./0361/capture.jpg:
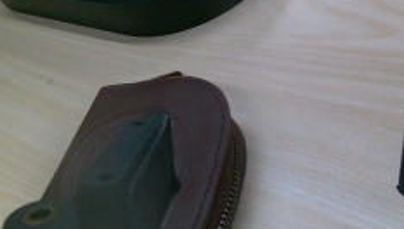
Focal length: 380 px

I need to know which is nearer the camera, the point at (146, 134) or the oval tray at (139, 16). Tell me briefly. Should be the point at (146, 134).
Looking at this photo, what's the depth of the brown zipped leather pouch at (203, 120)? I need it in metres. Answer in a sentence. I'd estimate 0.166 m.
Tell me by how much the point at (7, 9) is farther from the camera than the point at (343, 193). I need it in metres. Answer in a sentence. That's about 0.216 m.
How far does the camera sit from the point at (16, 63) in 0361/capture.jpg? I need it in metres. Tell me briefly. Roughly 0.304 m.
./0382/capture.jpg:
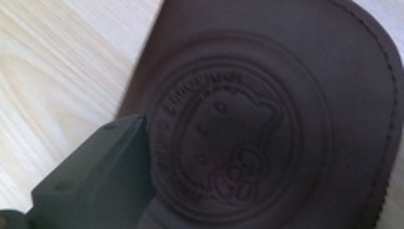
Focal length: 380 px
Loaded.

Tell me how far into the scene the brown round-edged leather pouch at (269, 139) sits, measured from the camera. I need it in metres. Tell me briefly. Around 0.105 m.
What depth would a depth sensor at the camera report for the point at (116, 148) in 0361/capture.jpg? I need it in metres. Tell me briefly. Maybe 0.085 m.
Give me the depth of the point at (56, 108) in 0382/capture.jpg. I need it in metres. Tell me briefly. 0.166 m from the camera.
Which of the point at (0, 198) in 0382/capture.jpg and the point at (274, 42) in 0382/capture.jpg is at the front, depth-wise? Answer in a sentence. Pretty sure it's the point at (274, 42) in 0382/capture.jpg.
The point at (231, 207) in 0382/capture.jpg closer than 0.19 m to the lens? yes
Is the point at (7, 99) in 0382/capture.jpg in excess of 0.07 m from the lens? yes
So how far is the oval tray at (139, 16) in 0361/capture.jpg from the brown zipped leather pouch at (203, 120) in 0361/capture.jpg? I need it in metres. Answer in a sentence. That's roughly 0.109 m.
